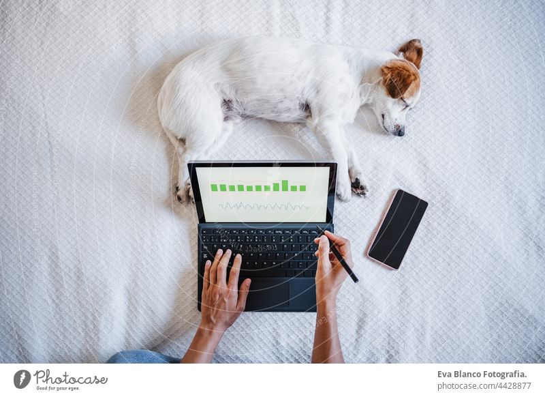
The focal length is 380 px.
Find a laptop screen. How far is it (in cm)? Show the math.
Position in the image: (262, 193)
Edge pixels: (194, 192), (329, 193)
Size in pixels = √((329 − 194)² + (193 − 192)²) = 135 px
Actual size ≈ 26.6 cm
Depth = focal length × actual size / size in pixels = 380 × 26.6 / 135 = 74.9 cm
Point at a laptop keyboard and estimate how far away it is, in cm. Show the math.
Position in the image: (263, 250)
Edge pixels: (201, 244), (315, 258)
Size in pixels = √((315 − 201)² + (258 − 244)²) = 115 px
Actual size ≈ 23.8 cm
Depth = focal length × actual size / size in pixels = 380 × 23.8 / 115 = 78.6 cm
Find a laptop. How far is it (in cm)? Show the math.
Position in the image: (266, 225)
Edge pixels: (237, 162), (302, 311)
Size in pixels = √((302 − 237)² + (311 − 162)²) = 163 px
Actual size ≈ 33.2 cm
Depth = focal length × actual size / size in pixels = 380 × 33.2 / 163 = 77.4 cm
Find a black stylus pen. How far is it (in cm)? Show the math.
Position in the image: (339, 256)
Edge pixels: (318, 226), (357, 282)
Size in pixels = √((357 − 318)² + (282 − 226)²) = 68 px
Actual size ≈ 13.8 cm
Depth = focal length × actual size / size in pixels = 380 × 13.8 / 68 = 77.1 cm
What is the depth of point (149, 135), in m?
0.812
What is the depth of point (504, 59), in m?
0.813
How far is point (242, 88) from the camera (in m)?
0.748
